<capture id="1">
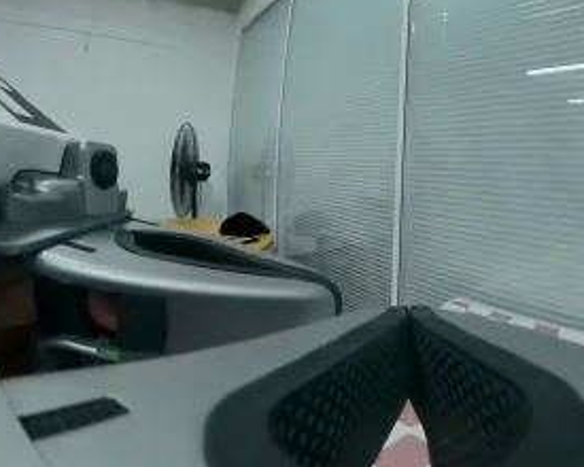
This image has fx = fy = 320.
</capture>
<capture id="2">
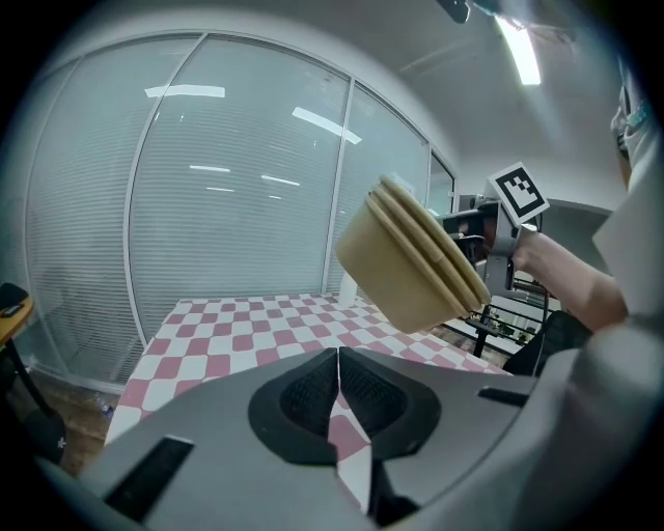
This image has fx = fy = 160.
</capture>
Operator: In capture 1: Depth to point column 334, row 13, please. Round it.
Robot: By my estimate, point column 334, row 13 is 140 cm from the camera.
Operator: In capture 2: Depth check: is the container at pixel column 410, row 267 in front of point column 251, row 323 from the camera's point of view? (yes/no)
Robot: Yes.
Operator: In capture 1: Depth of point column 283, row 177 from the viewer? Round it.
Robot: Looking through the camera, point column 283, row 177 is about 197 cm away.
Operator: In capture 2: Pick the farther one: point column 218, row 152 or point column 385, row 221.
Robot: Between point column 218, row 152 and point column 385, row 221, the greater distance from the camera belongs to point column 218, row 152.
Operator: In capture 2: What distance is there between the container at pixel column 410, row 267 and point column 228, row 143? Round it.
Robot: Taking depth into account, the container at pixel column 410, row 267 and point column 228, row 143 are 94 cm apart.
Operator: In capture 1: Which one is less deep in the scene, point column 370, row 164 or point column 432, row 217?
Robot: Of the two, point column 370, row 164 and point column 432, row 217, the one nearest the camera is point column 432, row 217.
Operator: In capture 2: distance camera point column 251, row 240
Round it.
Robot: By my estimate, point column 251, row 240 is 74 cm from the camera.
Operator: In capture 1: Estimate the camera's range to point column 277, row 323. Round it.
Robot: From where the picture was taken, point column 277, row 323 is about 11 cm away.
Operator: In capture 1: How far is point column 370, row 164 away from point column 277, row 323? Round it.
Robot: Measured in 3D, the distance from point column 370, row 164 to point column 277, row 323 is 122 cm.
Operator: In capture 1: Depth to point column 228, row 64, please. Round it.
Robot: Measured from the camera, point column 228, row 64 is 285 cm away.
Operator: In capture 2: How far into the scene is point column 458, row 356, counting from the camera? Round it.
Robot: The distance from the camera to point column 458, row 356 is 44 cm.
